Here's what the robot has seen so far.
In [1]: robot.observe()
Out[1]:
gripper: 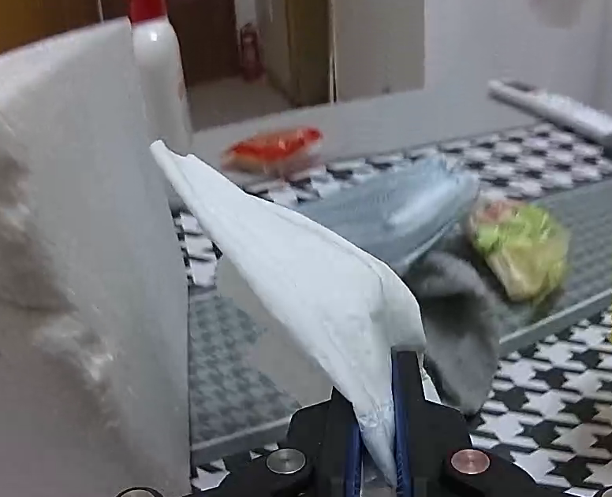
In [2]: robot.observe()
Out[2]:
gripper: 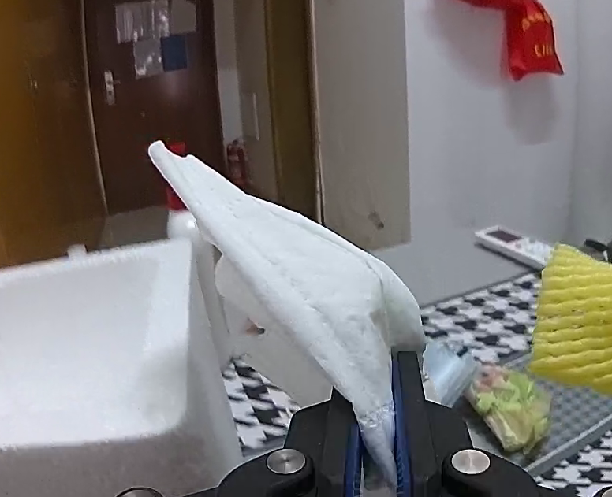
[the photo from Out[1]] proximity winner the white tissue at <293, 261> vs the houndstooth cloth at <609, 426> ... the white tissue
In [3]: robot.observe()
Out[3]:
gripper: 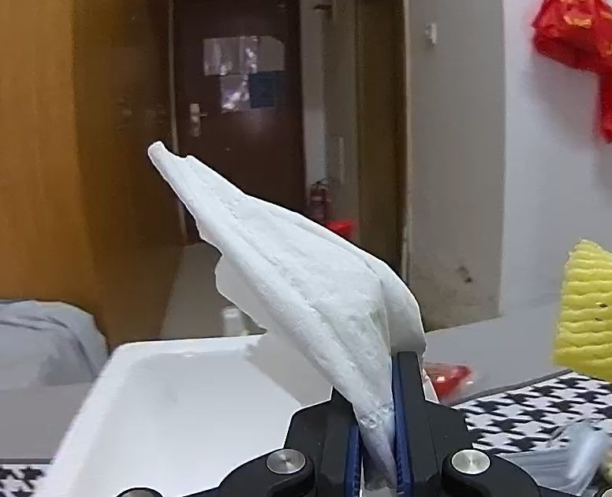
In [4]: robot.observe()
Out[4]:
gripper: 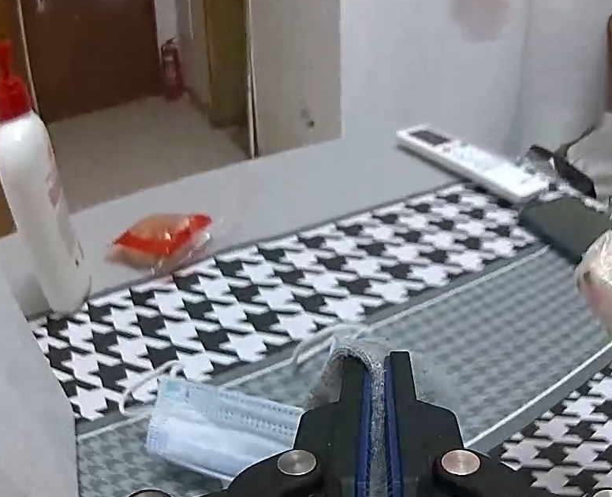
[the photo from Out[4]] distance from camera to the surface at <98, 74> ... 3345mm
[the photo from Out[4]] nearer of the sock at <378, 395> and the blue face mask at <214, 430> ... the sock
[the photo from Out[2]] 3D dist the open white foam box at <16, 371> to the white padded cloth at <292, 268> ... 265mm
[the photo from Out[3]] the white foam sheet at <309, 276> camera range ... 111mm
